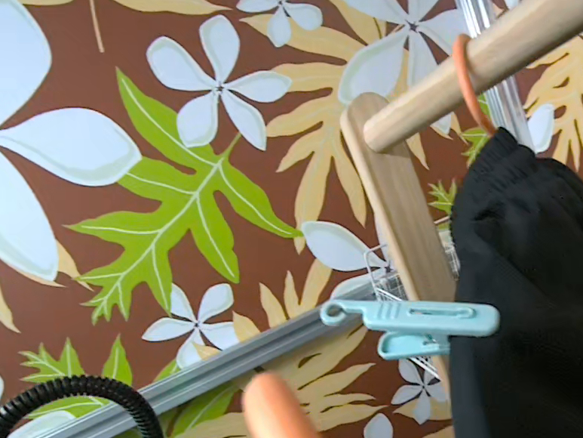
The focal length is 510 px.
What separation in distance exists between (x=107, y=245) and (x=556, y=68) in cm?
56.9

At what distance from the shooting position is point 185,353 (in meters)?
0.64

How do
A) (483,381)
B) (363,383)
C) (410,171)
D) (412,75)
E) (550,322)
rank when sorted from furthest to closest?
(412,75) → (363,383) → (410,171) → (550,322) → (483,381)

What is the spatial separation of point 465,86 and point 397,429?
1.702ft

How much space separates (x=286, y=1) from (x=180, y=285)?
34.7cm

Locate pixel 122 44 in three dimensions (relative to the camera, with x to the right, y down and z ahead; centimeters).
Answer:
(-16.6, -16.8, 66.1)

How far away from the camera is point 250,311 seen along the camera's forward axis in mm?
658

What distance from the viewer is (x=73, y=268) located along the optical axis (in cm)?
63.3

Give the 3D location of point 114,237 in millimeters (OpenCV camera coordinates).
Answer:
(-180, 25, 642)

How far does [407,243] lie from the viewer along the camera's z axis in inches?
17.61

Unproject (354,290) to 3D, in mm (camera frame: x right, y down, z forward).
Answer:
(85, 88, 678)

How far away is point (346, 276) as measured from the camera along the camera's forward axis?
68.2 centimetres

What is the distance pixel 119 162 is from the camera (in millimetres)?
649

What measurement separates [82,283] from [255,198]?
20.1 centimetres

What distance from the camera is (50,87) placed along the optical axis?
645 millimetres

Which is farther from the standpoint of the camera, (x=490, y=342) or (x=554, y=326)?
(x=554, y=326)

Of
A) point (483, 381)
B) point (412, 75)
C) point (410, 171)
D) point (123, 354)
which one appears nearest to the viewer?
point (483, 381)

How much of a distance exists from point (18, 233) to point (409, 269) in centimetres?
41.1

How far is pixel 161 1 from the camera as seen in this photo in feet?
2.20

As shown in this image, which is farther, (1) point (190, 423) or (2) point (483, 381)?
(1) point (190, 423)

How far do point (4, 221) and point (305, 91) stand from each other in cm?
34.3

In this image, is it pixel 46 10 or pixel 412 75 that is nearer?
pixel 46 10

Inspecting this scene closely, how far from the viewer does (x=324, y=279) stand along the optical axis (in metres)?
0.68
